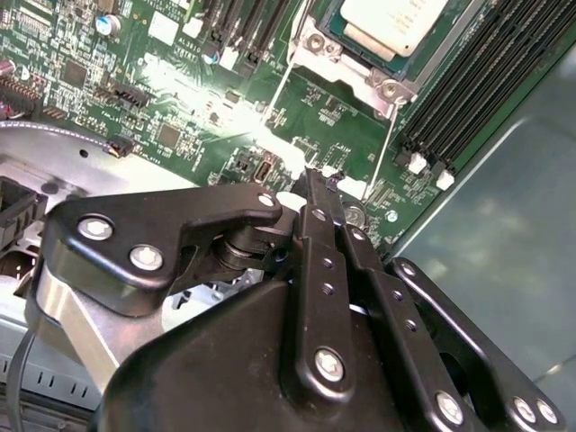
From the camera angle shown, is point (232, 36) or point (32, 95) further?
point (32, 95)

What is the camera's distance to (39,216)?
0.185 metres

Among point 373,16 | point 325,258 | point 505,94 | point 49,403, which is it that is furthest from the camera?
point 49,403

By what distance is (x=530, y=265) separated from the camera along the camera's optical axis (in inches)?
5.88

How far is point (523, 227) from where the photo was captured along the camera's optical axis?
162 millimetres

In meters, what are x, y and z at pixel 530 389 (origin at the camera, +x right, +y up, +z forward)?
(0.061, -0.044, 0.088)

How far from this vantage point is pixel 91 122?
210 mm

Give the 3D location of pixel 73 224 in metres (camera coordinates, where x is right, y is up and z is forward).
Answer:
(-0.041, -0.002, 0.068)

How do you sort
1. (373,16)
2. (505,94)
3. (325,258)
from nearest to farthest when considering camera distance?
(325,258), (373,16), (505,94)

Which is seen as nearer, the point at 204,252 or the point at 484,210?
the point at 204,252

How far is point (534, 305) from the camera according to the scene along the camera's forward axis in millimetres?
140

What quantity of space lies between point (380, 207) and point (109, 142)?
169 mm

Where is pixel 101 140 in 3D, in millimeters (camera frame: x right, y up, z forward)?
(-114, 45, 217)

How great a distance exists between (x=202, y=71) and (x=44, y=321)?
0.505ft

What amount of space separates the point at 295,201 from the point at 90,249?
0.084 meters

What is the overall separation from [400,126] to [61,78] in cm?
19.3

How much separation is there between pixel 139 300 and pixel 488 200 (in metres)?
0.184

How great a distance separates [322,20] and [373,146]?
7.4 cm

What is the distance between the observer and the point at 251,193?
0.114m

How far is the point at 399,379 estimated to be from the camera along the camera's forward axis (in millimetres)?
73

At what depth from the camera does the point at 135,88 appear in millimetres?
198

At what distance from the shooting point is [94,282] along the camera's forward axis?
0.066m

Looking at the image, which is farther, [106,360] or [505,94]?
[505,94]
